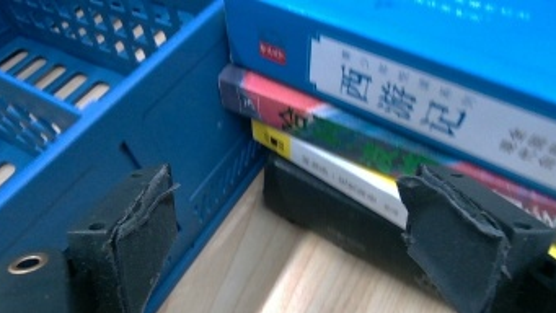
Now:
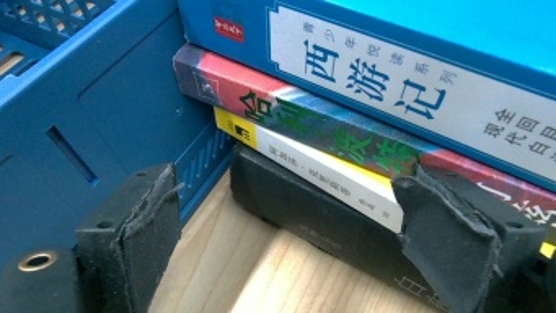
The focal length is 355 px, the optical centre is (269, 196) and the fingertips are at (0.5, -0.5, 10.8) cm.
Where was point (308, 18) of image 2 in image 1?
[346, 47]
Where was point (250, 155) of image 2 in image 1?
[283, 164]
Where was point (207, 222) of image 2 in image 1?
[240, 224]
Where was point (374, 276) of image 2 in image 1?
[395, 275]
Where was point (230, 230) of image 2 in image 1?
[261, 232]
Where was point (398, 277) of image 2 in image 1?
[418, 277]
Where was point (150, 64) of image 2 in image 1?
[201, 83]
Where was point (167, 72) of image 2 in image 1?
[212, 89]
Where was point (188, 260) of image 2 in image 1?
[222, 258]
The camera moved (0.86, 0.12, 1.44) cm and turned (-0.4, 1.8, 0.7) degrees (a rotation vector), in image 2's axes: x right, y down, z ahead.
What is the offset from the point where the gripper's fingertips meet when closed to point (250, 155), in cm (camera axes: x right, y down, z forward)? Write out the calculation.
Match in image 1: (283, 164)
Lens distortion: small
Corrected for the turn = (283, 164) rotated by (0.4, -1.8, -0.7) degrees = (271, 161)
Shift in x = 271 − 250 = 21 px
Pixels from centre = 271 − 269 = 2 px
Depth = (focal length × move right − pixels from centre × move ahead) / shift = (355 × 0.86 − 2 × 1.44) / 21 = (305.3 − 2.88) / 21 = 302.42 / 21 = 14.4 cm
Right of the camera = (x − centre x) × depth / focal length = (250 − 269) × 14.4 / 355 = -0.8 cm
Down from the camera = (y − centre y) × depth / focal length = (155 − 196) × 14.4 / 355 = -1.7 cm
From the fingertips = (right, down, depth) − fingertips = (-0.8, -1.7, 14.4) − (0.5, -0.5, 10.8) = (-1.3, -1.2, 3.6) cm
If I closed now, would that point be between the fingertips? no
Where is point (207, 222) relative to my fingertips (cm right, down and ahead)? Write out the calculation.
Match in image 1: (240, 224)
Lens distortion: small
Corrected for the turn = (240, 224) rotated by (0.4, -1.8, -0.7) degrees = (229, 222)
Shift in x = 229 − 207 = 22 px
Pixels from centre = 229 − 269 = -40 px
Depth = (focal length × move right − pixels from centre × move ahead) / shift = (355 × 0.86 − (-40) × 1.44) / 22 = (305.3 − (-57.6)) / 22 = 362.9 / 22 = 16.5 cm
Right of the camera = (x − centre x) × depth / focal length = (207 − 269) × 16.5 / 355 = -2.9 cm
Down from the camera = (y − centre y) × depth / focal length = (222 − 196) × 16.5 / 355 = 1.2 cm
From the fingertips = (right, down, depth) − fingertips = (-2.9, 1.2, 16.5) − (0.5, -0.5, 10.8) = (-3.4, 1.7, 5.7) cm
If I closed now, would that point be between the fingertips? no
